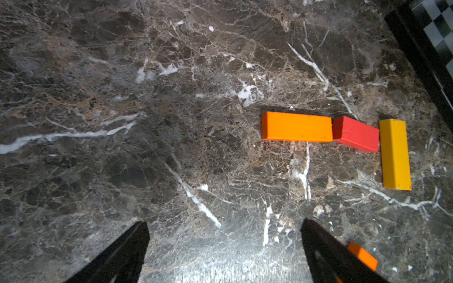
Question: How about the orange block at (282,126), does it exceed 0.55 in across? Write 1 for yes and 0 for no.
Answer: 1

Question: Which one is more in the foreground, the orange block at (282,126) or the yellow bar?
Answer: the orange block

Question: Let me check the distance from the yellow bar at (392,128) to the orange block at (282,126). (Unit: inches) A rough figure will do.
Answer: 7 in

